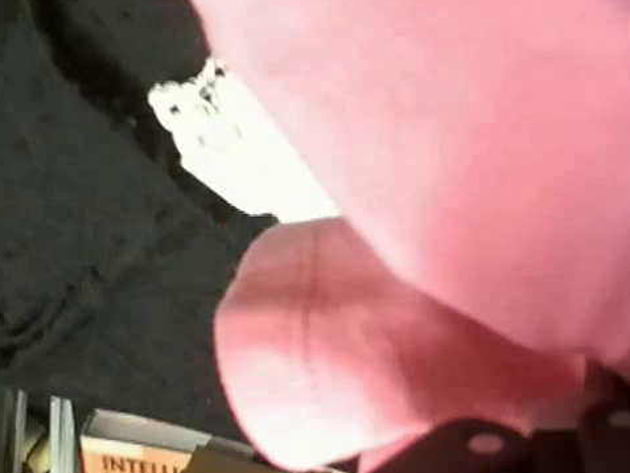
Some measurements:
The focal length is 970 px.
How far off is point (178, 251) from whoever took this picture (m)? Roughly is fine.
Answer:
0.46
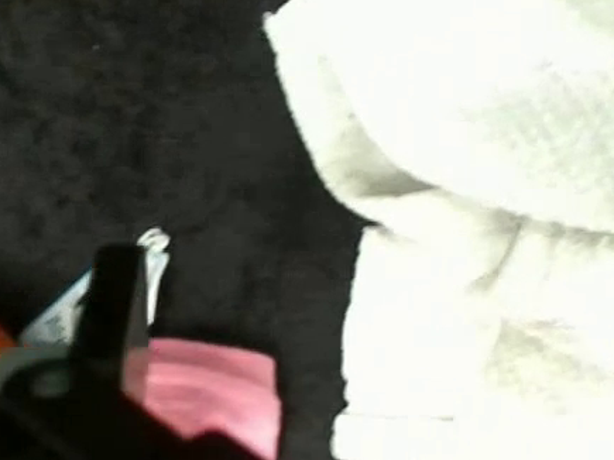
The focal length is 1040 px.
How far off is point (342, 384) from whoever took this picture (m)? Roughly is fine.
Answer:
0.33
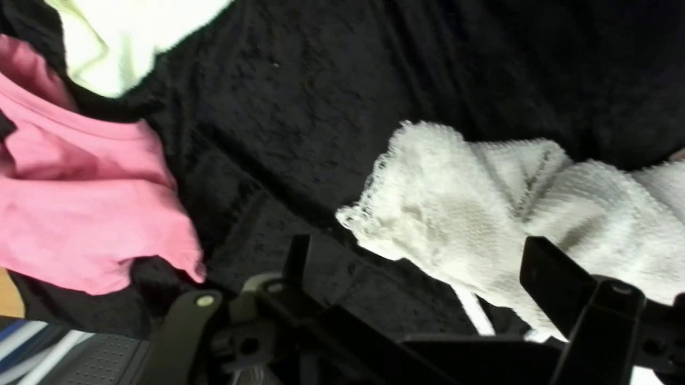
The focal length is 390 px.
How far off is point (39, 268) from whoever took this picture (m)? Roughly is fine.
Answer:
0.35
